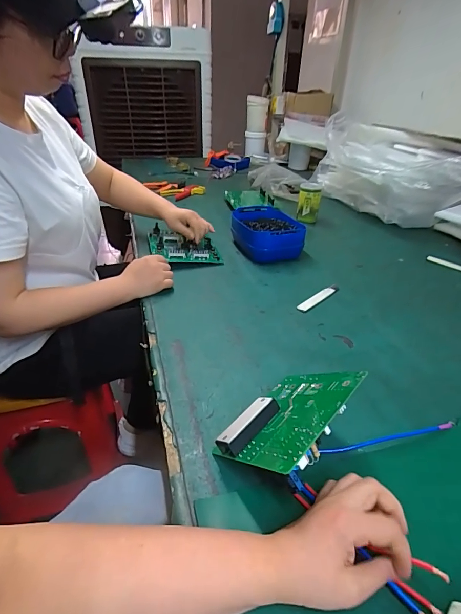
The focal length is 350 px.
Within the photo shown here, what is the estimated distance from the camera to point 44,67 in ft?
1.725

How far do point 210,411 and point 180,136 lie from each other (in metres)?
1.961

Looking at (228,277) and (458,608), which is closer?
(458,608)

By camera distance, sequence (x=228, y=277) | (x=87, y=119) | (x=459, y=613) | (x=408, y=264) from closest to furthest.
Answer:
(x=459, y=613)
(x=228, y=277)
(x=408, y=264)
(x=87, y=119)

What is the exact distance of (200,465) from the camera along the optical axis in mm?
411

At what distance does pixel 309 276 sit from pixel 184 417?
0.471 meters

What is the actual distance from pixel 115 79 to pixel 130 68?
0.342 feet

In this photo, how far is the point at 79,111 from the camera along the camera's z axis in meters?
1.962

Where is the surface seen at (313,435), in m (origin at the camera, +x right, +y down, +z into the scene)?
(0.081, 0.125, 0.342)

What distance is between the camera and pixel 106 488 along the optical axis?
0.428 meters

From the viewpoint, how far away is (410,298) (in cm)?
76.1

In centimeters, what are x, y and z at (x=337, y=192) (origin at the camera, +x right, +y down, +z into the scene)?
(39.1, -42.1, 128.6)

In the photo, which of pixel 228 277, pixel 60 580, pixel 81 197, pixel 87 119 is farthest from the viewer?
pixel 87 119

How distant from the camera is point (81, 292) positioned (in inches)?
25.45

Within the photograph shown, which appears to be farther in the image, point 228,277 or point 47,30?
point 228,277

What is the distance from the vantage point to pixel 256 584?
278 mm

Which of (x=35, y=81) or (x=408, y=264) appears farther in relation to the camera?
(x=408, y=264)

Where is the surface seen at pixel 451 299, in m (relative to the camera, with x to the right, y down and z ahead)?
(0.460, -0.015, 0.731)

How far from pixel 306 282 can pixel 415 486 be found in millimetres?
461

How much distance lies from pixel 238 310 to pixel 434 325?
0.370 metres

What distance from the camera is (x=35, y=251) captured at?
2.093 ft

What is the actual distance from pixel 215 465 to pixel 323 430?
5.63 inches

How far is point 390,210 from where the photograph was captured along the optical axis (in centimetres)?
109.1
